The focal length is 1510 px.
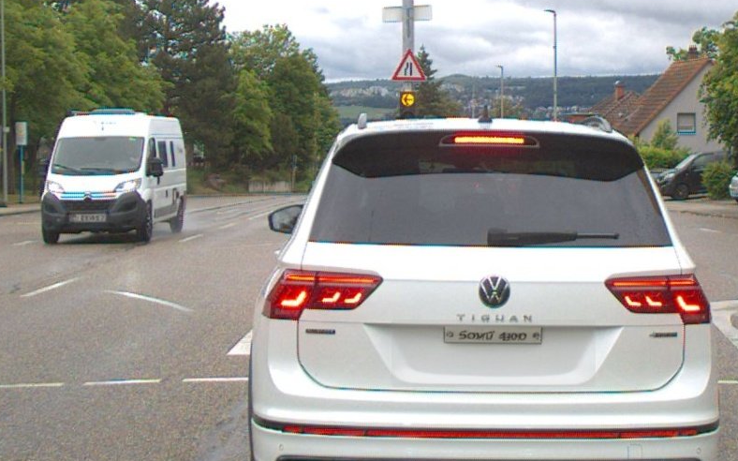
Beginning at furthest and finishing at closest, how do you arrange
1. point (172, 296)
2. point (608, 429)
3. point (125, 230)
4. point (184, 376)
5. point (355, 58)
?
point (355, 58)
point (125, 230)
point (172, 296)
point (184, 376)
point (608, 429)

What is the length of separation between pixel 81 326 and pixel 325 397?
31.4 feet

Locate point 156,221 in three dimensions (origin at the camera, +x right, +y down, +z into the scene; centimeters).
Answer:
(-424, -18, 3074)

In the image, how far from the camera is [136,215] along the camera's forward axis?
2997cm

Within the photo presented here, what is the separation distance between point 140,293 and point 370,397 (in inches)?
502

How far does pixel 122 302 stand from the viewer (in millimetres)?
17076

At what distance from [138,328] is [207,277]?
19.7 feet

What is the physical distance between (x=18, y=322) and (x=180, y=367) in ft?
14.4

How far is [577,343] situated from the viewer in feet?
17.5

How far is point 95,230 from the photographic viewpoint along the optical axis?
3039 cm

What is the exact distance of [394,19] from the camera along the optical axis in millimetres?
35459

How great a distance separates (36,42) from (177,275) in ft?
154

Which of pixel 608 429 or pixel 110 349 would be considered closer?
pixel 608 429

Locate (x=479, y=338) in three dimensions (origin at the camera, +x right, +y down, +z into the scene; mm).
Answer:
(386, 361, 5315)

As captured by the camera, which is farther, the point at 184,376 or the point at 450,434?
the point at 184,376

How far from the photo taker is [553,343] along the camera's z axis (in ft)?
17.4

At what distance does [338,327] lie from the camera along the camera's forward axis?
5.32m

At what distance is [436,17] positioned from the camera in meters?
35.5

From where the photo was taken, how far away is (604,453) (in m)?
5.22

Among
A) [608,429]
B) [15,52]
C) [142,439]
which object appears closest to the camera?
[608,429]

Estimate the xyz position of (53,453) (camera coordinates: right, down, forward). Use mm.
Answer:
(-1642, 1109, 8114)

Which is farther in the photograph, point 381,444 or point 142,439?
point 142,439

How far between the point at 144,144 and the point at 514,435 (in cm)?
2827
